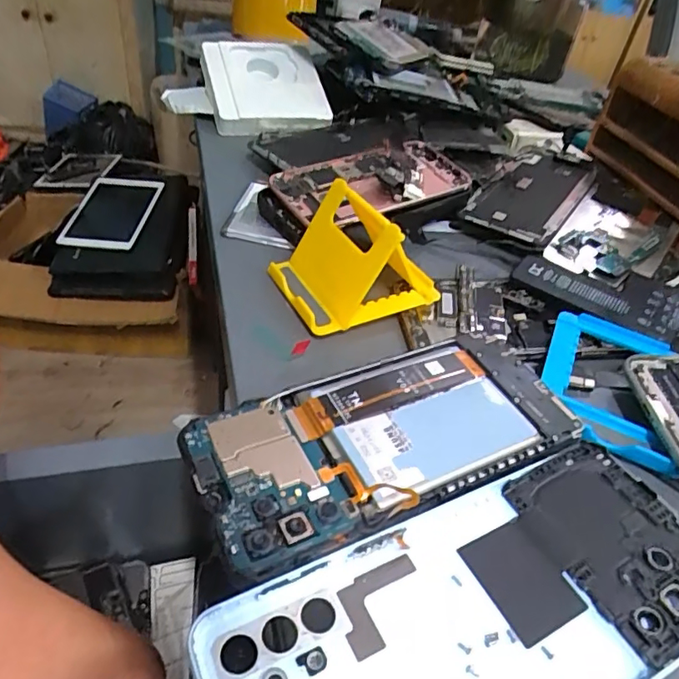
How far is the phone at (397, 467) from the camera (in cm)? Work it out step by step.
Opposite edges: (207, 510), (538, 378)
Physical size parallel to the image plane: about 14.6 cm
Apparent size = sqrt((538 - 207)^2 + (510 - 378)^2) = 356 px
Focal length: about 540 px
Depth = focal length * physical size / apparent size = 540 * 14.6 / 356 = 22.1 cm
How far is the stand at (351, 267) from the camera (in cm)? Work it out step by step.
Opposite edges: (334, 180), (427, 306)
Physical size parallel to the image plane: about 8.9 cm
Apparent size = sqrt((427 - 334)^2 + (306 - 180)^2) = 157 px
Depth = focal length * physical size / apparent size = 540 * 8.9 / 157 = 30.6 cm
